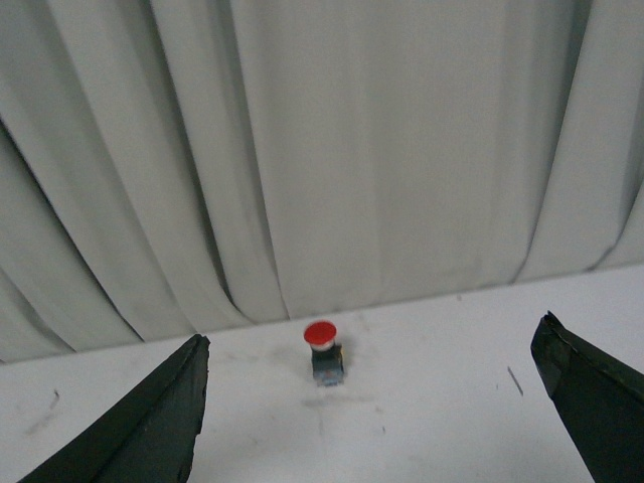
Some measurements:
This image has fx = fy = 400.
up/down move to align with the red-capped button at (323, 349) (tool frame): down: 10 inches
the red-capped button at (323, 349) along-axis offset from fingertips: 10 inches
